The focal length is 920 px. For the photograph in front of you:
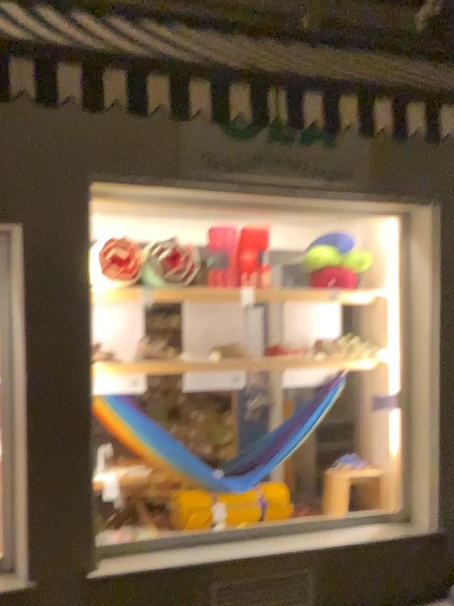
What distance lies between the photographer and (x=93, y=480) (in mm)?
4603

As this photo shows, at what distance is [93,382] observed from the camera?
460cm

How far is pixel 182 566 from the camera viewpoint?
15.6 feet

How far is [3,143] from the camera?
4.47 meters

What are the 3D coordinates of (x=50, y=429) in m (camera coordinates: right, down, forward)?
(-0.91, 0.65, 4.70)

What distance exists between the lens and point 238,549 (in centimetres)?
492

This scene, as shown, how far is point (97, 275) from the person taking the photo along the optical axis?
181 inches

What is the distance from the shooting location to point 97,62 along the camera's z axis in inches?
133

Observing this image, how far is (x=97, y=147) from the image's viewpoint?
4.69 meters

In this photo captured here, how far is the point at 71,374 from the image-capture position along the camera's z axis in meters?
4.71
